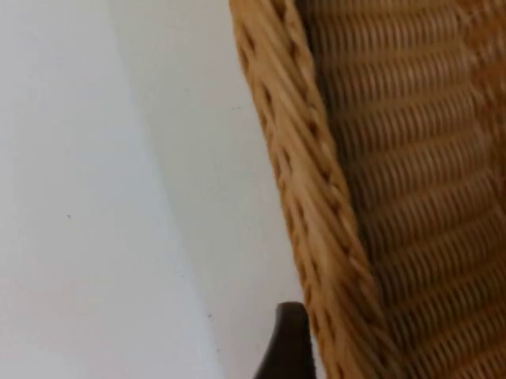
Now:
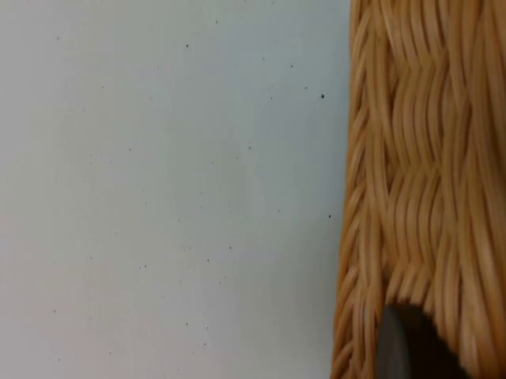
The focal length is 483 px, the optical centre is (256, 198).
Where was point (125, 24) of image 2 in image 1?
out of view
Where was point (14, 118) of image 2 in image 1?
out of view
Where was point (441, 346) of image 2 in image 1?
on the gripper
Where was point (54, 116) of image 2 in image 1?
out of view
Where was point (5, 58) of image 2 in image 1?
out of view
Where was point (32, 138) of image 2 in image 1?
out of view
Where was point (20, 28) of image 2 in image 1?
out of view
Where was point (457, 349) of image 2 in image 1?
on the gripper
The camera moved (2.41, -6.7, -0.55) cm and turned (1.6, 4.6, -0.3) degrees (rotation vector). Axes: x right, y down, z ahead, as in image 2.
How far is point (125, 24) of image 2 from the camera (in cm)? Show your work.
Match in image 1: out of view, so can't triangulate
Depth ~ 22.9 cm
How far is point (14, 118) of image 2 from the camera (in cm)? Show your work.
Match in image 1: out of view, so can't triangulate
Depth ~ 20.1 cm
